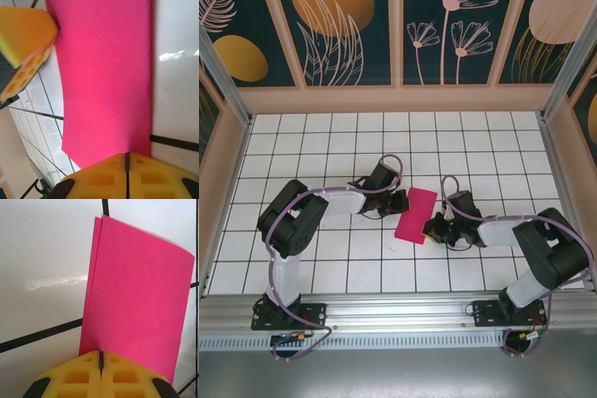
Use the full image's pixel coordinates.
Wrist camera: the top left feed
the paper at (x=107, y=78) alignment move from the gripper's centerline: Left by 1.1 cm, then up by 4.4 cm
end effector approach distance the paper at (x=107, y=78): 1.6 cm
